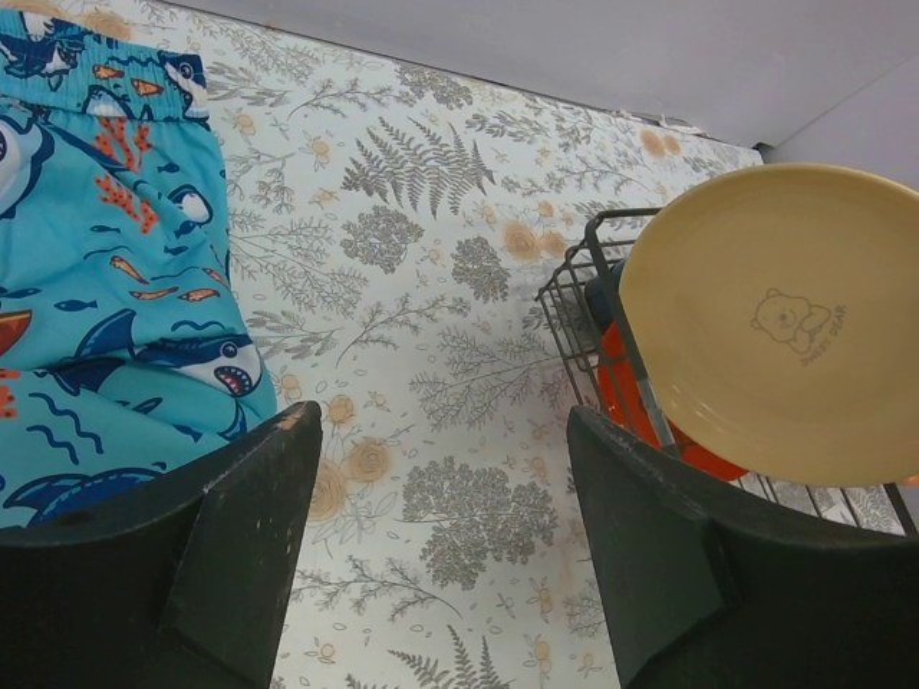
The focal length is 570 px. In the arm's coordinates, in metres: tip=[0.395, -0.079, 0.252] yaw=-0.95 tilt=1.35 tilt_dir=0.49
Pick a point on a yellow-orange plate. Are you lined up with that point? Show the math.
Yellow-orange plate: pixel (770, 287)
Going straight down, the gripper lands at: (253, 522)
Gap right in the image ≈ 0.231 m
Gap up in the image ≈ 0.124 m
Image right, in the arm's axes = (cos(yaw), sin(yaw)) = (cos(-0.95), sin(-0.95)) = (0.582, -0.813)
Image up, in the arm's axes = (-sin(yaw), cos(yaw)) = (0.813, 0.582)
Move = gap right × image right + gap up × image up = 0.231 × (0.582, -0.813) + 0.124 × (0.813, 0.582) = (0.235, -0.116) m
Goal = tip + move = (0.395, -0.079) + (0.235, -0.116) = (0.630, -0.195) m
Distance to move = √(0.235² + (-0.116)²) = 0.262 m
Lined up (within 0.02 m)? 0.262 ≥ 0.02, so no
